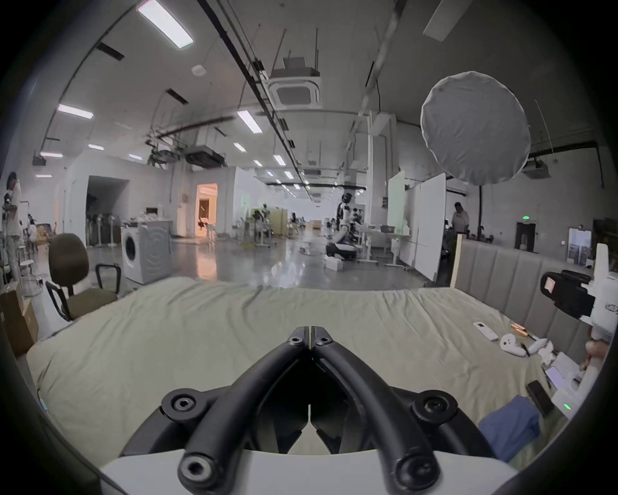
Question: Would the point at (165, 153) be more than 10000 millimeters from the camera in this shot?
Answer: no

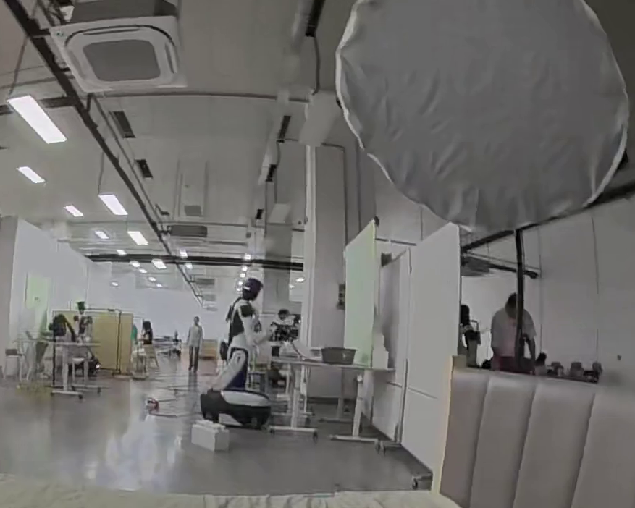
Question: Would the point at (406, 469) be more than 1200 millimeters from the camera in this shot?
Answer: yes

